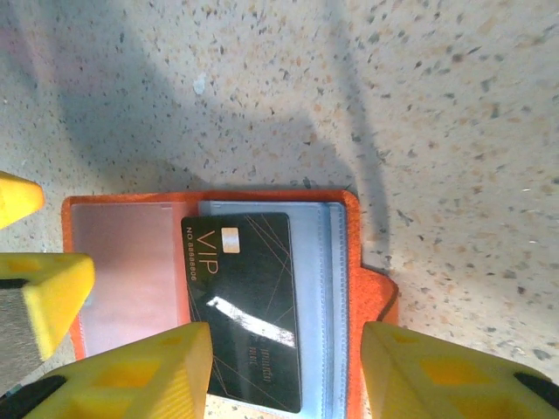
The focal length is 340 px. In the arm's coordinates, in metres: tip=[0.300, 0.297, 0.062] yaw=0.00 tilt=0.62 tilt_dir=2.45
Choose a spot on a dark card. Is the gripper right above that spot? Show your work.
Dark card: at (244, 297)
Spot straight below the gripper: (343, 292)
Error right in the image ~ -0.043 m
Error up in the image ~ -0.006 m
Image right, in the arm's axes = (cos(yaw), sin(yaw)) = (cos(0.00), sin(0.00)) = (1.000, 0.000)
Image up, in the arm's axes = (-sin(yaw), cos(yaw)) = (0.000, 1.000)
Move = error right * image right + error up * image up = -0.043 * (1.000, 0.000) + (-0.006) * (0.000, 1.000) = (-0.043, -0.006) m
Goal = tip + move = (0.300, 0.297) + (-0.043, -0.006) = (0.257, 0.291) m
Length of the move = sqrt((-0.043)**2 + (-0.006)**2) = 0.043 m
Lined up (within 0.02 m)? 0.043 >= 0.02, so no
